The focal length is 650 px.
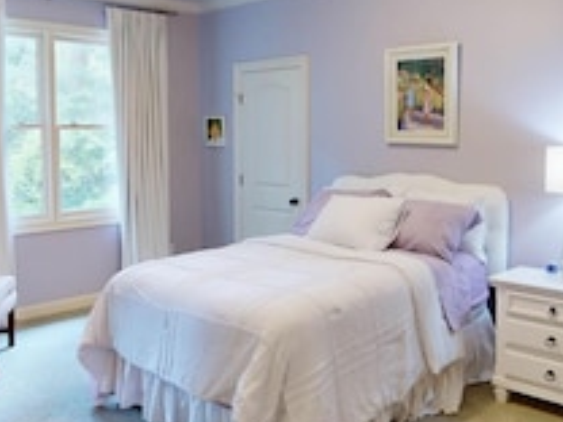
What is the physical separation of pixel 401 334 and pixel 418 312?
0.53 feet

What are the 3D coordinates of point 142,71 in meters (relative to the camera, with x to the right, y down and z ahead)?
(-1.11, -1.15, 5.28)

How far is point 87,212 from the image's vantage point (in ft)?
17.3

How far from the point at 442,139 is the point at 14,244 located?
312cm

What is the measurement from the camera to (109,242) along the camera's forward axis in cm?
540

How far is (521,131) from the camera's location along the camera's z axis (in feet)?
12.0

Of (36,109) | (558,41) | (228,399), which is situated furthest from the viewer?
(36,109)

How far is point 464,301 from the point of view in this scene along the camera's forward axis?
11.2 ft

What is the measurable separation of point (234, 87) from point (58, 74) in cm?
137

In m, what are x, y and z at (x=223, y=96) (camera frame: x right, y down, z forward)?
(-0.48, -1.01, 5.56)

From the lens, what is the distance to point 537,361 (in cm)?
326

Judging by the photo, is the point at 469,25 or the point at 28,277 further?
the point at 28,277

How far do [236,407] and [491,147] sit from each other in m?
2.19

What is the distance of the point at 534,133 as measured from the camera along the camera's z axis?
3597 mm

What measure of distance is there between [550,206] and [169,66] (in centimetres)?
336

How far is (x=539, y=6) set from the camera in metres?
3.48

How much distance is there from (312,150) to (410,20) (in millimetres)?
1216

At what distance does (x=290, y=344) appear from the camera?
8.39 ft

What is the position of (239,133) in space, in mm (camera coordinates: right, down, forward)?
(-333, -665, 5447)

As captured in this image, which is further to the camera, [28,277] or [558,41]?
[28,277]

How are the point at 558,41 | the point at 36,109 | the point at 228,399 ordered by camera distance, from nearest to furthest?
the point at 228,399, the point at 558,41, the point at 36,109

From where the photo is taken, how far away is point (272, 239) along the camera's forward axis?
3.99 metres
